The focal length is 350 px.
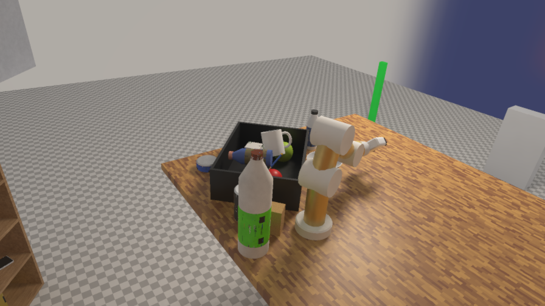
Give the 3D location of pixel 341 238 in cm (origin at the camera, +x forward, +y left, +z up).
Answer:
(105.0, -20.7, -25.9)

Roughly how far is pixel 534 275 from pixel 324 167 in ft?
2.14

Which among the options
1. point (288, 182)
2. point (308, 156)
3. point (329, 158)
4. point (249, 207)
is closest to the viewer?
point (249, 207)

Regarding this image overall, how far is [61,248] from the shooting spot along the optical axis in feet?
7.24

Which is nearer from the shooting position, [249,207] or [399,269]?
[249,207]

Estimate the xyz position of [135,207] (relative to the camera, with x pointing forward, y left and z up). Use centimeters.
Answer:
(260.7, 102.3, -40.6)

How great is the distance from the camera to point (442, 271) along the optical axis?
95.9cm

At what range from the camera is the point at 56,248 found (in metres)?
2.21

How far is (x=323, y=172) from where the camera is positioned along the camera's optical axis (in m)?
0.95

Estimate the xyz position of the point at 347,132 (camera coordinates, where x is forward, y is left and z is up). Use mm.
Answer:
(920, -198, 55)

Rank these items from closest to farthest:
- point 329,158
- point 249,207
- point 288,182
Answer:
point 249,207, point 329,158, point 288,182

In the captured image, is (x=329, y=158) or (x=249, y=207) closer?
(x=249, y=207)

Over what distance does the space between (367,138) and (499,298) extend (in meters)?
0.91

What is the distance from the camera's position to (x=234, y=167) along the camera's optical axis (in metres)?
1.37

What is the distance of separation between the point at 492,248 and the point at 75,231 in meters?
2.39

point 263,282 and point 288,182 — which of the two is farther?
point 288,182

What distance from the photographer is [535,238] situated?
1100 mm

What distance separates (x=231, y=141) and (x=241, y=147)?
174 millimetres

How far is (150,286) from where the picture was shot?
1.99m

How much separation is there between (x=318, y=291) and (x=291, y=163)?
63.3 centimetres

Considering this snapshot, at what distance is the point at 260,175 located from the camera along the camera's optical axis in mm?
851

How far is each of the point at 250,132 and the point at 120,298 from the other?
1.23 meters

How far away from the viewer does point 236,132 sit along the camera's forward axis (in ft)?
4.69
